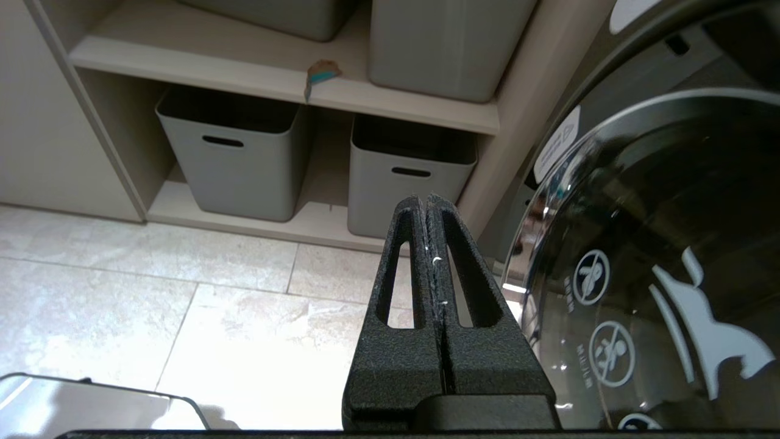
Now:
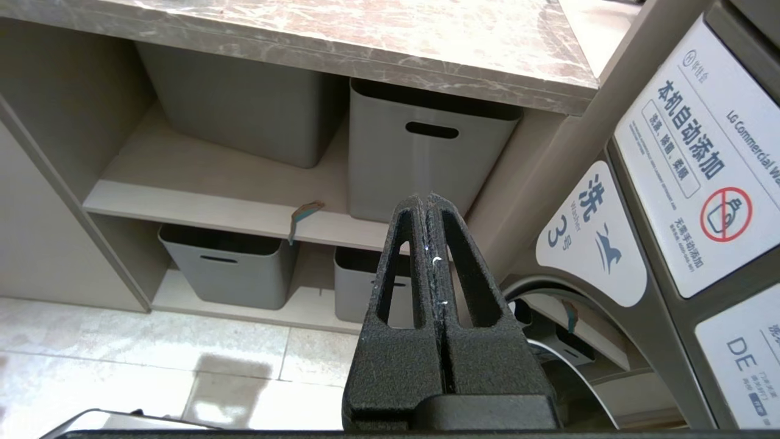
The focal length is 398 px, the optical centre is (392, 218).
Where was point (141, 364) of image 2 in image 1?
[136, 273]
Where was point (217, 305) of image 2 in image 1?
[219, 216]
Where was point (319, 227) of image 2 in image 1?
[337, 91]
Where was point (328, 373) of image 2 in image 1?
[340, 289]
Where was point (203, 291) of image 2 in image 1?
[204, 193]
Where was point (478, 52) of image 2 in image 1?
out of view
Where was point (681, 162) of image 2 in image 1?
out of view
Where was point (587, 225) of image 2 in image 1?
out of view
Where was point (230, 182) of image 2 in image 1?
[236, 47]
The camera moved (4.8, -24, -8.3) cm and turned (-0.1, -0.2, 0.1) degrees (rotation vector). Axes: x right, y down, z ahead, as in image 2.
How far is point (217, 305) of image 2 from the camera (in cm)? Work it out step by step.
Match in image 1: (219, 216)
Lens distortion: small
Corrected for the turn = (219, 216) rotated by (0.1, 0.2, -0.1) degrees = (221, 216)
Disparity in y = 216 - 305 = -89 px
Pixels from centre = 216 - 218 = -2 px
Depth = (focal length * move down - pixels from centre * move ahead) / disparity = (398 * (-24) - (-2) * (-8.3)) / (-89) = (-9552 - 16.6) / (-89) = -9568.6 / (-89) = 107.5 cm
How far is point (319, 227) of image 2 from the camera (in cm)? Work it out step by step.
Match in image 1: (337, 91)
Lens distortion: small
Corrected for the turn = (337, 91) rotated by (0.1, 0.2, -0.1) degrees = (338, 90)
Disparity in y = 90 - 227 = -137 px
Pixels from centre = 90 - 218 = -128 px
Depth = (focal length * move down - pixels from centre * move ahead) / disparity = (398 * (-24) - (-128) * (-8.3)) / (-137) = (-9552 - 1062.4) / (-137) = -10614.4 / (-137) = 77.5 cm
